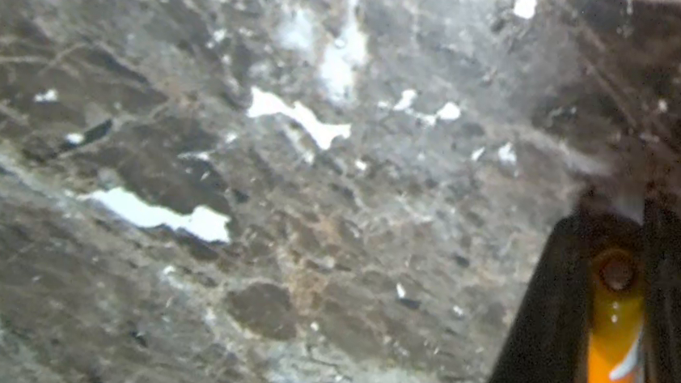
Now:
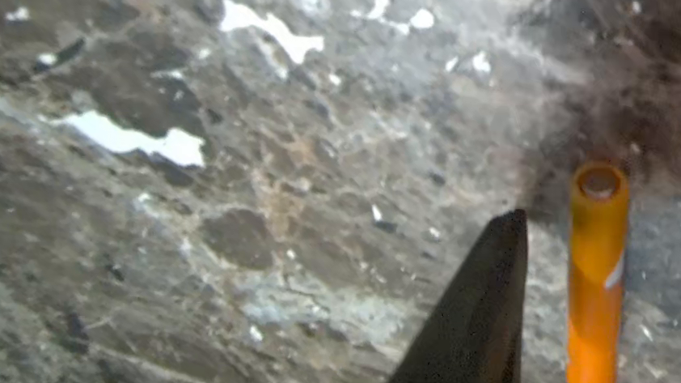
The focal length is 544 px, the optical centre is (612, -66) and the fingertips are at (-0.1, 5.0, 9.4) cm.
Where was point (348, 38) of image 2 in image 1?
[374, 127]
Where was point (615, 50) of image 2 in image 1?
[641, 145]
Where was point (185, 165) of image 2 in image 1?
[210, 241]
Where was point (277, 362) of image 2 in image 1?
out of view
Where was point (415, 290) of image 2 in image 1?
[438, 363]
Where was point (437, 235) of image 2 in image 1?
[461, 313]
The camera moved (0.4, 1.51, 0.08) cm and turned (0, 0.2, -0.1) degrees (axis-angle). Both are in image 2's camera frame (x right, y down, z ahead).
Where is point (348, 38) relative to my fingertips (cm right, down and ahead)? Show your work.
Same point in image 1: (374, 127)
Lens distortion: small
Without the rotation = (374, 127) rotated by (0, -0.2, 0.1) degrees = (371, 127)
Shift in y = 127 − 38 = 89 px
Pixels from centre = 127 − (-66) = 193 px
Depth = (focal length × move down − pixels from centre × move ahead) ÷ shift = (544 × 1.51 − 193 × 0.08) ÷ 89 = (821.44 − 15.44) ÷ 89 = 806 ÷ 89 = 9.1 cm
Right of the camera = (x − centre x) × depth ÷ focal length = (348 − 612) × 9.1 ÷ 544 = -4.4 cm
Down from the camera = (y − centre y) × depth ÷ focal length = (38 − (-66)) × 9.1 ÷ 544 = 1.7 cm
Offset = (right, down, depth) − fingertips = (-4.4, 1.7, 9.1) − (-0.1, 5.0, 9.4) = (-4.3, -3.3, -0.3) cm
Between the fingers? no
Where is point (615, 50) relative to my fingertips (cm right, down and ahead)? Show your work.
Same point in image 1: (641, 145)
Lens distortion: small
Without the rotation = (641, 145) rotated by (0, -0.2, 0.1) degrees = (639, 145)
Shift in y = 145 − 50 = 95 px
Pixels from centre = 145 − (-66) = 211 px
Depth = (focal length × move down − pixels from centre × move ahead) ÷ shift = (544 × 1.51 − 211 × 0.08) ÷ 95 = (821.44 − 16.88) ÷ 95 = 804.56 ÷ 95 = 8.5 cm
Right of the camera = (x − centre x) × depth ÷ focal length = (615 − 612) × 8.5 ÷ 544 = 0.0 cm
Down from the camera = (y − centre y) × depth ÷ focal length = (50 − (-66)) × 8.5 ÷ 544 = 1.8 cm
Offset = (right, down, depth) − fingertips = (0.0, 1.8, 8.5) − (-0.1, 5.0, 9.4) = (0.1, -3.2, -0.9) cm
Between the fingers? no
